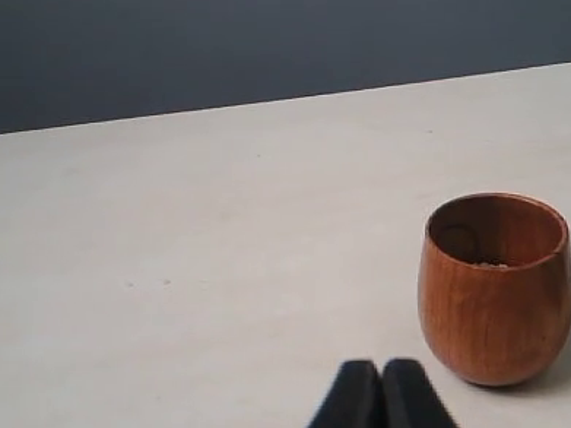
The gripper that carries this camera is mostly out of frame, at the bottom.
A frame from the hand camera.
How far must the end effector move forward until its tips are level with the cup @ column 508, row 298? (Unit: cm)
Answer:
The approach depth from the fingertips to the cup @ column 508, row 298 is about 18.4 cm.
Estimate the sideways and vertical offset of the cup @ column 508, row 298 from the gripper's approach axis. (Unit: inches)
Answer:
To line the gripper up with the cup @ column 508, row 298 in its own frame, it should move 2.3 in right and 2.8 in down.
